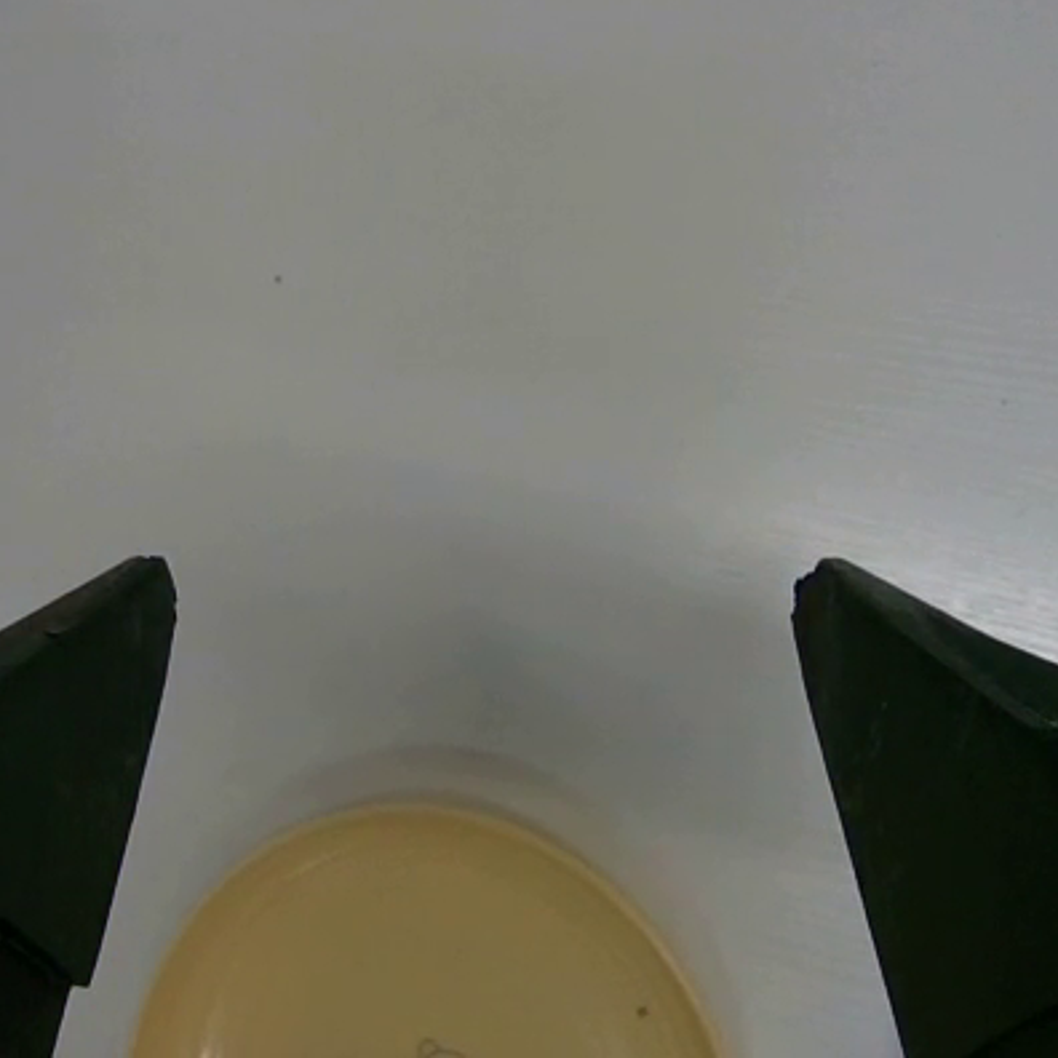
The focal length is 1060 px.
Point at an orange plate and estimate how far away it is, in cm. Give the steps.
Position in the image: (394, 931)
Edges: (185, 931), (650, 931)
Size in the image = 650 - 185 = 465 px
Real size ≈ 15.4 cm
Depth = focal length · real size / size in the image = 1060 · 15.4 / 465 = 35.1 cm
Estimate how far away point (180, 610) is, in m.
0.385
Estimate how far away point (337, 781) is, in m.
0.361
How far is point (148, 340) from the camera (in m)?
0.408
